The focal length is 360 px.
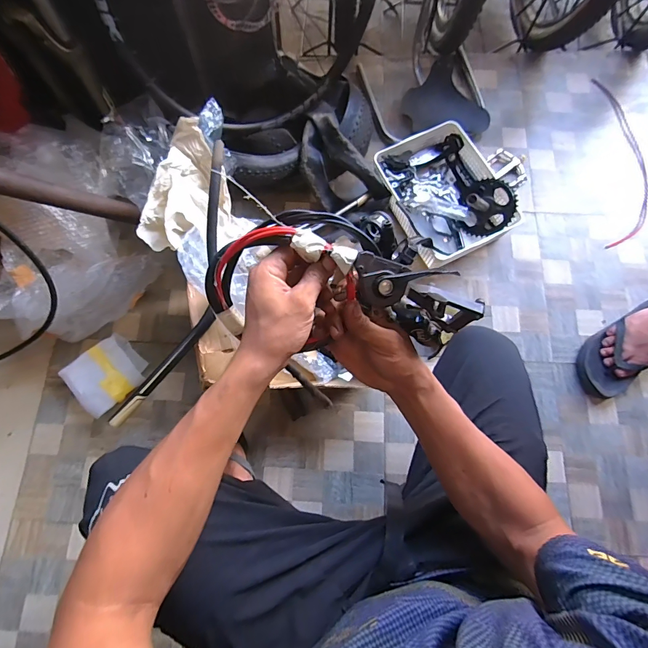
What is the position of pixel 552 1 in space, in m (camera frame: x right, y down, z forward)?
(0.661, -0.935, 1.059)

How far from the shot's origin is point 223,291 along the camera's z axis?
375 millimetres

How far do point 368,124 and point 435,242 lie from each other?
0.345m

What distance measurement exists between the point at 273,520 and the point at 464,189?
2.937ft

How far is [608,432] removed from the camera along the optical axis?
842 mm

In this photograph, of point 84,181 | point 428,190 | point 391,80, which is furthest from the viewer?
point 391,80

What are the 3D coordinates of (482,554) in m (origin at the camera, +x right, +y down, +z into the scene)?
(0.192, 0.280, 0.452)

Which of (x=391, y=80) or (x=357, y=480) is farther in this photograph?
(x=391, y=80)

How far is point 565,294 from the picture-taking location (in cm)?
92.8

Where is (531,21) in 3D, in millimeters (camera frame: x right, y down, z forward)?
(617, -905, 1090)

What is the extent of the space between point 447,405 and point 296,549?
23.9 centimetres

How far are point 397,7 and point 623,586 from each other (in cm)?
162.2

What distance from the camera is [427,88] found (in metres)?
1.020

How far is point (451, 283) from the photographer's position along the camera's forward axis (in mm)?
920

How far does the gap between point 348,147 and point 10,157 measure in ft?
2.410

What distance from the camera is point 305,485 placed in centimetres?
79.8

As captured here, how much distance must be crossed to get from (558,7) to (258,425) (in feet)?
4.681

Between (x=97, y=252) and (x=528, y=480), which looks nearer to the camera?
(x=528, y=480)

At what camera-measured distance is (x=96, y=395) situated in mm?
780

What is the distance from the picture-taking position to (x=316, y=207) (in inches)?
37.58

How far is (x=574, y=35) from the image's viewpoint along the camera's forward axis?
3.154 ft

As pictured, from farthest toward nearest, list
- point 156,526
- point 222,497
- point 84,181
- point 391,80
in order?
point 391,80 > point 84,181 > point 222,497 > point 156,526

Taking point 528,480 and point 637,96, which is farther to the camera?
point 637,96
